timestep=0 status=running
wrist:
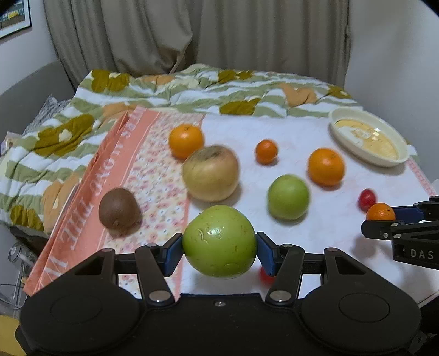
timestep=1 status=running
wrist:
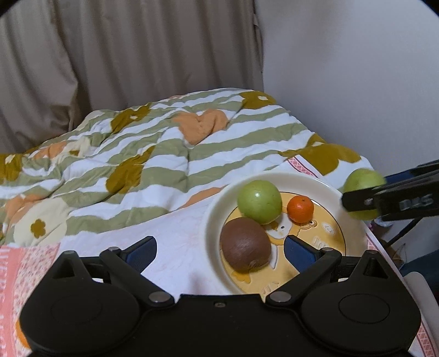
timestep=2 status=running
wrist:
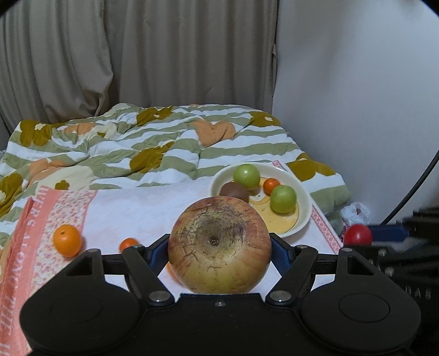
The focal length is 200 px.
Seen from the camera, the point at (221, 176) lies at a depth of 42.1 cm.
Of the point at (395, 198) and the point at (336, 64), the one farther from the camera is the point at (336, 64).
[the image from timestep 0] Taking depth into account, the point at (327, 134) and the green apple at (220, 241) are 36.0 cm apart.
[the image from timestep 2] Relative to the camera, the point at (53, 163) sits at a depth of 71.2 cm.
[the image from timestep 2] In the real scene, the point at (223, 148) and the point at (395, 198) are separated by 77.5 cm, point to point.
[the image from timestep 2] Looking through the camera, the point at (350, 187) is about 82.6 cm away.
